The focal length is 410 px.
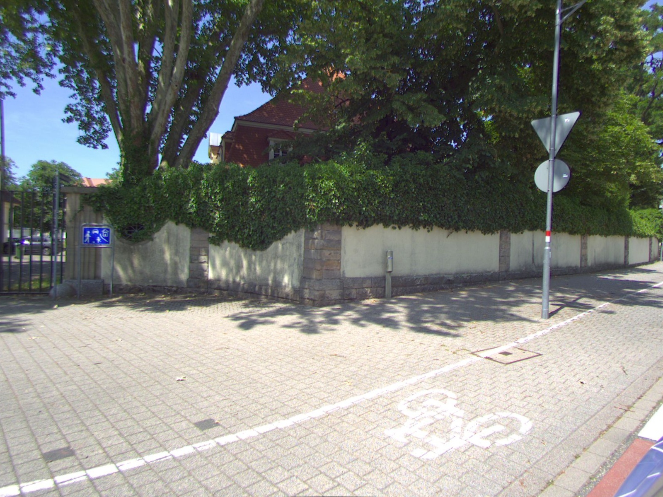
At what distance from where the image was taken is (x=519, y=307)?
833cm

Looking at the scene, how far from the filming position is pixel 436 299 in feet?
30.5

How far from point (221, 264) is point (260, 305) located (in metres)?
2.64

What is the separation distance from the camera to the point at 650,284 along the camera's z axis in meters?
12.2

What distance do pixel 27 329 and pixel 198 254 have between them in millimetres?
4842

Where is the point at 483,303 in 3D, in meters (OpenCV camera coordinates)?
(3.24, 1.12, 8.74)

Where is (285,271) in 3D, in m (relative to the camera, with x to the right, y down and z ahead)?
(-1.09, 0.53, 9.81)

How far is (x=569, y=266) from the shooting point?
15173 mm

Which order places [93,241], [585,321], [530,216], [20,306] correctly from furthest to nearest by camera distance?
[530,216] → [93,241] → [20,306] → [585,321]

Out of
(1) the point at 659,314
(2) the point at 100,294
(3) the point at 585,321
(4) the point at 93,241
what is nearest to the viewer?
(3) the point at 585,321

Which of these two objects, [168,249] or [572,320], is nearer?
[572,320]

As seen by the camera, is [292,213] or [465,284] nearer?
[292,213]

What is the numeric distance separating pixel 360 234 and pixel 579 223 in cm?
1003

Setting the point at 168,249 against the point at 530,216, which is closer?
the point at 168,249

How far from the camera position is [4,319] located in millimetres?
7683

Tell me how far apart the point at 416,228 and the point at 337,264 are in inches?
101

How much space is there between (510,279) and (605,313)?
4.73 meters

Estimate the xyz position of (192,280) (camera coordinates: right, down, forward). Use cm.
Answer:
(-379, 84, 1124)

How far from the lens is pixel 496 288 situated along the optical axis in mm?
10892

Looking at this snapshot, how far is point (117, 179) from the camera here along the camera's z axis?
14469 mm

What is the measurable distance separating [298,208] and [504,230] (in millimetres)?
6886

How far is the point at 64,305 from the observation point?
9320mm

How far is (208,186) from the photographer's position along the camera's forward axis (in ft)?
35.7
